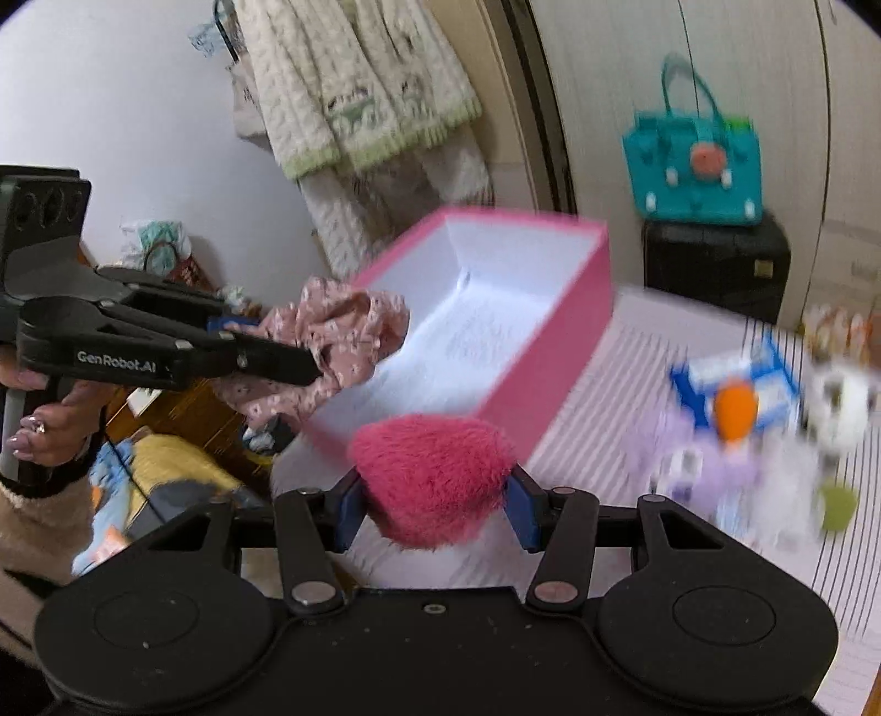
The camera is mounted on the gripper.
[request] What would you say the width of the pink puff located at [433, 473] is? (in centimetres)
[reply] 5.4 centimetres
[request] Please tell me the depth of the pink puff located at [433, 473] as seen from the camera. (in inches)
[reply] 5.3 inches
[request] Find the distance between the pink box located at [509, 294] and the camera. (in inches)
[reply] 18.1 inches
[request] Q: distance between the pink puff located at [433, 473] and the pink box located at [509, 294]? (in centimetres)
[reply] 36.2 centimetres
